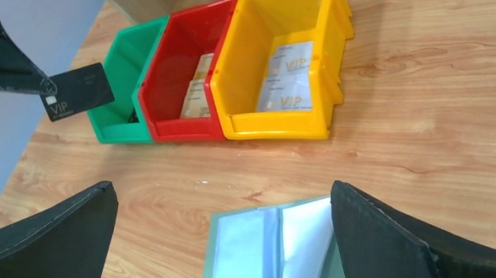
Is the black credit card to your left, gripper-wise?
yes
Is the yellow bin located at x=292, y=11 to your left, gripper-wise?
no
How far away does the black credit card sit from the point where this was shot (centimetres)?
45.6 centimeters from the camera.
